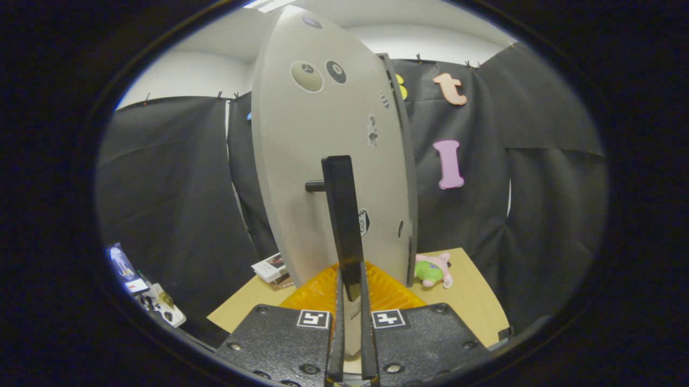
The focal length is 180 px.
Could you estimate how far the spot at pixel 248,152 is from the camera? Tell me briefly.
92.8 cm.
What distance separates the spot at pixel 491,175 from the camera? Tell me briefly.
Roughly 72.9 cm from the viewpoint.
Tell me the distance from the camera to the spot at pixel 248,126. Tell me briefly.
Roughly 88.7 cm from the viewpoint.
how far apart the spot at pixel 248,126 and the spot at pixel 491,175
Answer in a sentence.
It comes to 147.5 cm.
